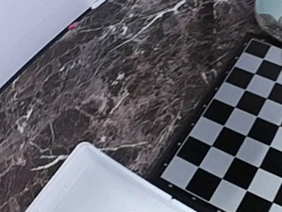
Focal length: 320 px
Need to know the nearer one: the spot at x=13, y=160 or the board at x=258, y=132. the board at x=258, y=132
How far does the camera sit from the spot at x=71, y=7? 61.8 centimeters
For this image, determine the depth of the spot at x=150, y=71. 49.3 centimeters
Depth to the spot at x=206, y=170, please. 36.6 centimeters
Give me the difference in range between the spot at x=1, y=27 and the spot at x=159, y=166, the first being farther. 14.0 centimeters
camera to the spot at x=224, y=95 distance pls 41.8 centimeters
